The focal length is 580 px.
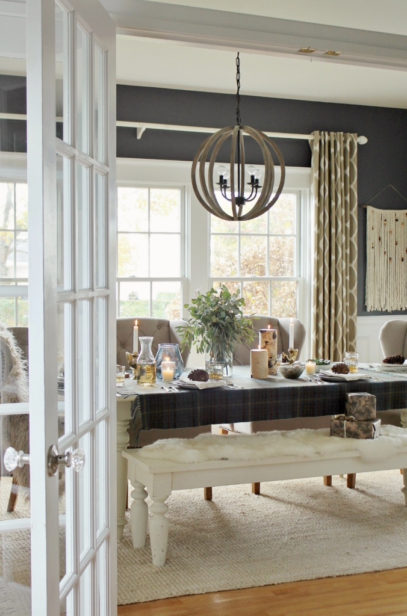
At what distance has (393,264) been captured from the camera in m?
5.70

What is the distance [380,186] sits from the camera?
18.5 feet

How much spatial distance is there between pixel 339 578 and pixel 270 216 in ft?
12.1

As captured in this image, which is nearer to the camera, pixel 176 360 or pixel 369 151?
pixel 176 360

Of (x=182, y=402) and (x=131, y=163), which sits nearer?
(x=182, y=402)

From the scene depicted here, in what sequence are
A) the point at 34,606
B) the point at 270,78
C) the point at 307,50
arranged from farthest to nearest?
1. the point at 270,78
2. the point at 307,50
3. the point at 34,606

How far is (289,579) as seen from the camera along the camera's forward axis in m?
2.40

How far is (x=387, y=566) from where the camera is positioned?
2.52 m

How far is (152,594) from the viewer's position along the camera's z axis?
7.48ft

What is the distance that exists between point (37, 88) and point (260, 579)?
207cm

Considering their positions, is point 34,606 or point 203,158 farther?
point 203,158

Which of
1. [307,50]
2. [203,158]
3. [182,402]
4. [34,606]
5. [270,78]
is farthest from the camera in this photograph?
[270,78]

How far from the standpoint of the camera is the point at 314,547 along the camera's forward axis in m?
2.68

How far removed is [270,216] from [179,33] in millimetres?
3570

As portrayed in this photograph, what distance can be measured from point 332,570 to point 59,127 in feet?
6.93

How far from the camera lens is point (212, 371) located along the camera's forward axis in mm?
2967

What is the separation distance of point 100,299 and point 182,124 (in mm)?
3654

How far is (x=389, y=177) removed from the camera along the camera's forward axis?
567cm

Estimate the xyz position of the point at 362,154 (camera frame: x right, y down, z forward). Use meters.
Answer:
(1.53, -1.48, 5.56)

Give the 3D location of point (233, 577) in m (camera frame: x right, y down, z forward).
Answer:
(0.12, 1.13, 2.42)

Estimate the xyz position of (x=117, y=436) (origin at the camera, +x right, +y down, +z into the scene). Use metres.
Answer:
(-0.41, 0.62, 2.77)

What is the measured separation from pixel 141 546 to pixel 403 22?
3478mm

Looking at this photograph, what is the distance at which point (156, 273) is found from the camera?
5195 mm
